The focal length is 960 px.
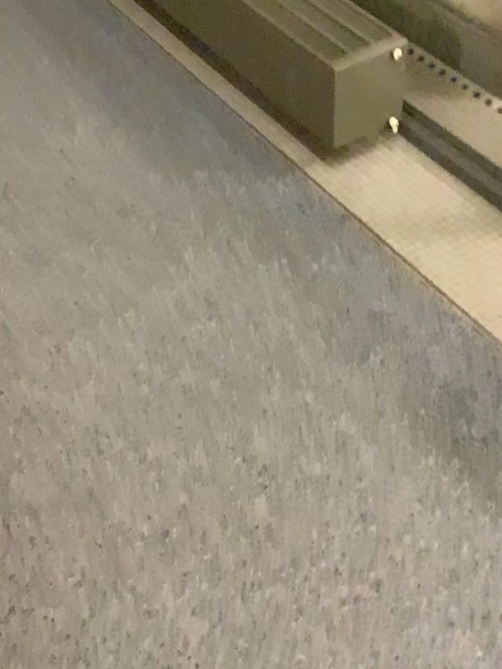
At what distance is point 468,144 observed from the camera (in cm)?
219

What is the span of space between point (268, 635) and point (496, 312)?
77 centimetres

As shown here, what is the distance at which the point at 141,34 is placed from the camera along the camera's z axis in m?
2.59

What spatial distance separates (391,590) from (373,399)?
36 cm

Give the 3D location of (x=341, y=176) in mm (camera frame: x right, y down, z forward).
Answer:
(201, -352, 2115)

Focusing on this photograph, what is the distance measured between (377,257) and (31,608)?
0.94 m

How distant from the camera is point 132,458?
1.64 meters

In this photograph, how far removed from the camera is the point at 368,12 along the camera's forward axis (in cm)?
265

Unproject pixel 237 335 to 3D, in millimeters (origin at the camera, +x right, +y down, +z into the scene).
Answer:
(-27, 1, 1821)

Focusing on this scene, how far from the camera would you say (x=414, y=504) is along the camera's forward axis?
1.56 m

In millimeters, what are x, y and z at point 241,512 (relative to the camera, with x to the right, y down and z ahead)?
(-15, 282, 1562)

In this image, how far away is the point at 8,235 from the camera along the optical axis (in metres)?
2.03

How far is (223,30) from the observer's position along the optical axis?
7.66 ft

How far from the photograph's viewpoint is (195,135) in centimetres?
224

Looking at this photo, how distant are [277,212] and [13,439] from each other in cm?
74

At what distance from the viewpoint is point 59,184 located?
84.2 inches
